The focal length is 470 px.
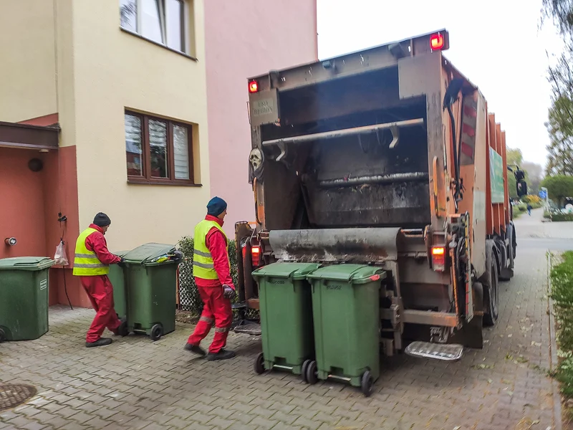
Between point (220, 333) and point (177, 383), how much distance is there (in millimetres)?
694

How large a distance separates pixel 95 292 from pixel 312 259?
250cm

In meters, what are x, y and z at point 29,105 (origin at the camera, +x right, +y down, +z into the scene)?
(-4.06, -1.73, 7.38)

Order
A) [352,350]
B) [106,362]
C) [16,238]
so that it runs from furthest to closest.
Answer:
[16,238] > [106,362] > [352,350]

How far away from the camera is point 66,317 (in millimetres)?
6383

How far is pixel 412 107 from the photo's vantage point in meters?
4.98

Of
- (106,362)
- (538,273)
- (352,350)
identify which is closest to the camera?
(352,350)

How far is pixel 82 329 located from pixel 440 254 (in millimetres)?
4463

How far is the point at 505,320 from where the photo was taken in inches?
233

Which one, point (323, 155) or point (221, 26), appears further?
point (221, 26)

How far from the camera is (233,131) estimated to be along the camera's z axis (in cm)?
1042

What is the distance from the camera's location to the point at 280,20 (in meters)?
12.7

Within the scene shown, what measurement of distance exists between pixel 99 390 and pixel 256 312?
6.29 feet

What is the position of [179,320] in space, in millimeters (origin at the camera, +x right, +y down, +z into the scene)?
(-1427, 1407, 6215)

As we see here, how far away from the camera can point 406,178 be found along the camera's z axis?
199 inches

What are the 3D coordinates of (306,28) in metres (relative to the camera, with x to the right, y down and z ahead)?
(0.60, -5.64, 14.10)

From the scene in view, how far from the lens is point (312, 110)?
5.32 metres

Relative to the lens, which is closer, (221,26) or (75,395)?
(75,395)

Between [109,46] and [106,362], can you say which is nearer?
[106,362]

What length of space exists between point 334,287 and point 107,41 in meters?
5.81

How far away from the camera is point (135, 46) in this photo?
7.77 m

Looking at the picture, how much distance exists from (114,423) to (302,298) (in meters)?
1.69

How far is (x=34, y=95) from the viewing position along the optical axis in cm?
730
